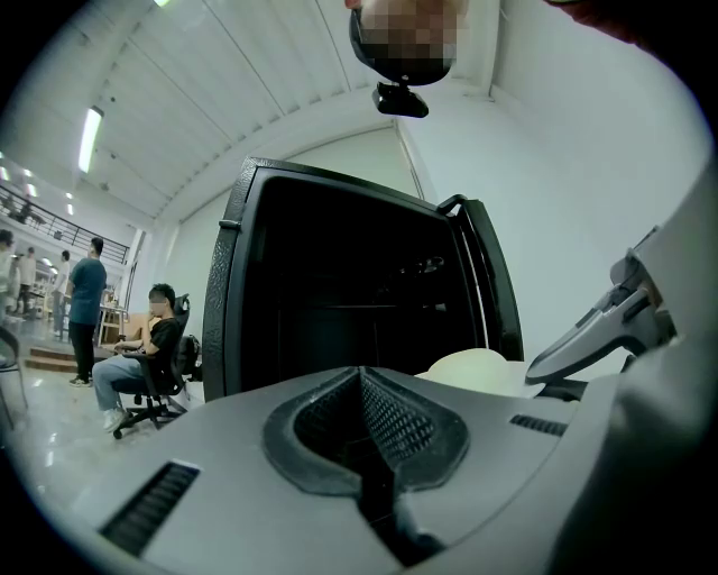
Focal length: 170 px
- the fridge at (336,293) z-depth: 19 inches
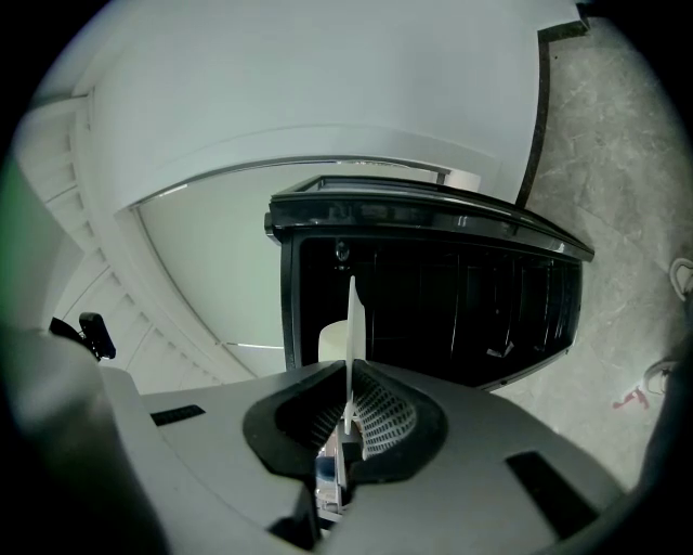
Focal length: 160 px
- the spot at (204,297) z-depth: 51 inches
